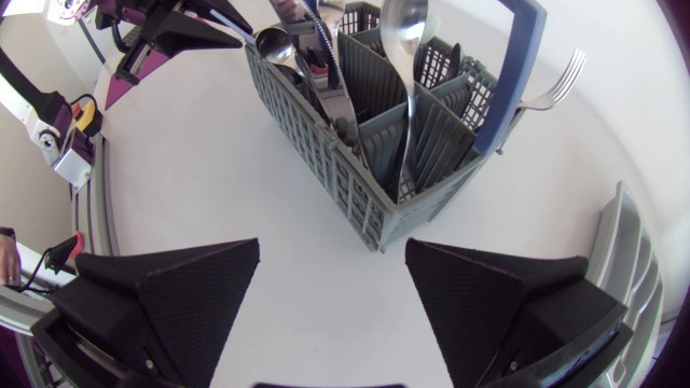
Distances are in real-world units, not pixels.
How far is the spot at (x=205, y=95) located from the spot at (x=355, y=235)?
0.322 metres
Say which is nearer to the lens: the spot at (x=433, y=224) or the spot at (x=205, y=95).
The spot at (x=433, y=224)
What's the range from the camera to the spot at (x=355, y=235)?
0.226 metres
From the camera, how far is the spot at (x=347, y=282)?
0.205 metres
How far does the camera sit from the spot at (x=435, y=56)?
0.191 metres
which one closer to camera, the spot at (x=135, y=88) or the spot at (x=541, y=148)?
The spot at (x=541, y=148)
